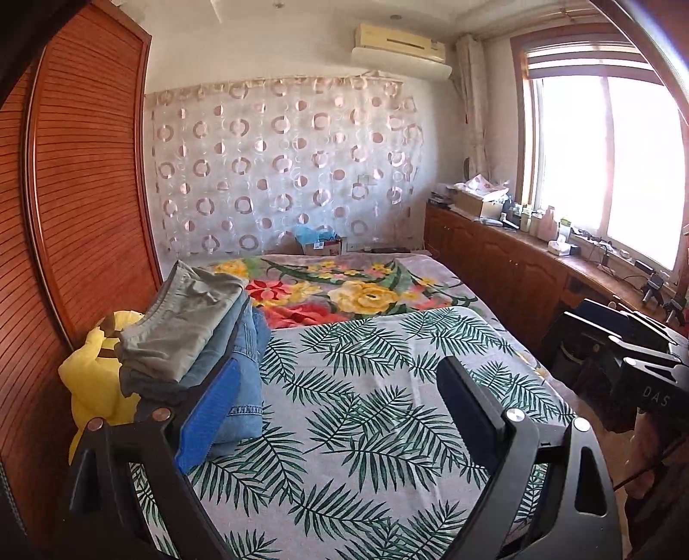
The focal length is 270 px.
<question>Work out how far the spot at column 135, row 212 is from the camera's viewpoint.</question>
<answer>About 881 mm.</answer>
<question>need distance the spot at column 197, row 154 to the spot at column 476, row 203</question>
<answer>About 2076 mm.</answer>
<question>What's the range from the camera to the spot at column 372, row 382?</question>
<answer>About 382 mm.</answer>
<question>Which is at less depth: the spot at column 197, row 154 or the spot at column 473, row 494?</question>
<answer>The spot at column 473, row 494.</answer>
<question>Would you say the spot at column 465, row 122 sits under 800 mm away from the camera? True or false?</question>
<answer>False.</answer>
